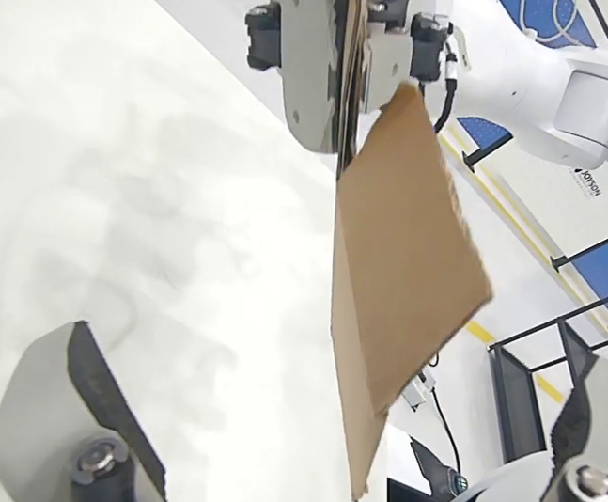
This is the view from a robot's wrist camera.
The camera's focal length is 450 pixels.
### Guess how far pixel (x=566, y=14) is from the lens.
2725mm.

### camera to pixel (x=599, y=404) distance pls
91mm.

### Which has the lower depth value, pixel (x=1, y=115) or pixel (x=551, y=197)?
Pixel (x=1, y=115).

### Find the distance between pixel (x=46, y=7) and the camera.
464mm.

